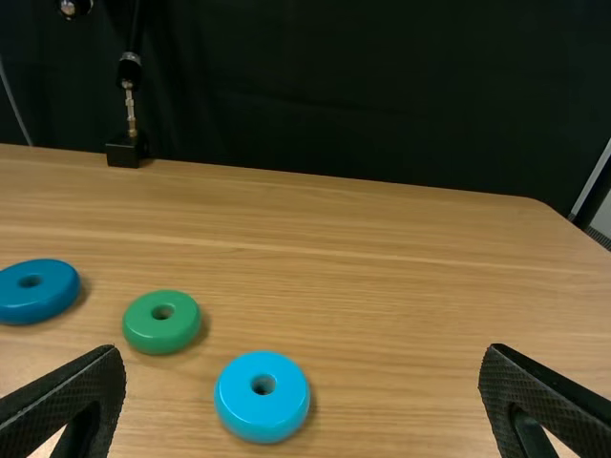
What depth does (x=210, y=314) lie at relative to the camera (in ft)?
1.049

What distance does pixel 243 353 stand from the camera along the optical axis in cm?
28.8

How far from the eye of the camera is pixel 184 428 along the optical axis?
23.1 centimetres

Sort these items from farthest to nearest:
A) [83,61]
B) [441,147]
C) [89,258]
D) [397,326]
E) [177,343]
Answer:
[441,147]
[83,61]
[89,258]
[397,326]
[177,343]

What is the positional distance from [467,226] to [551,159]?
36.4cm

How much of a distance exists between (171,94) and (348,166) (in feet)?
1.163

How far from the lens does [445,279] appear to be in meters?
0.407

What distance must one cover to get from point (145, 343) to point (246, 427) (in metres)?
0.100

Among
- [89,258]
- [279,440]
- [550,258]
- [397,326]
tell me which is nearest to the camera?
[279,440]

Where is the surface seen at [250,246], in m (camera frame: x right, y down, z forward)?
(-0.055, 0.018, 0.416)

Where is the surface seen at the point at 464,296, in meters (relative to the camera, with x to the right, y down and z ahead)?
(0.172, 0.069, 0.385)

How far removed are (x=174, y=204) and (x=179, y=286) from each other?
167 mm

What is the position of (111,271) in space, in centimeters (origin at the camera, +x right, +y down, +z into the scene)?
(-18.0, 3.9, 35.2)

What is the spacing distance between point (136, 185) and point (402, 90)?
1.565 feet

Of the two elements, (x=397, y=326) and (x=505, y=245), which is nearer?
(x=397, y=326)

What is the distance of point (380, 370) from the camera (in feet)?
0.948

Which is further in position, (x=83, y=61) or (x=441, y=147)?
(x=441, y=147)

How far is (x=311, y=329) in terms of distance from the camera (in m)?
0.318

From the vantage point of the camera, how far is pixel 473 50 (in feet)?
2.070

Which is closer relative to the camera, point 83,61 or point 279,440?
point 279,440

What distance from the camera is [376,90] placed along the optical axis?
66.1cm

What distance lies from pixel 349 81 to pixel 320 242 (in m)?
0.355

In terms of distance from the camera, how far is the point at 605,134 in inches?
27.87
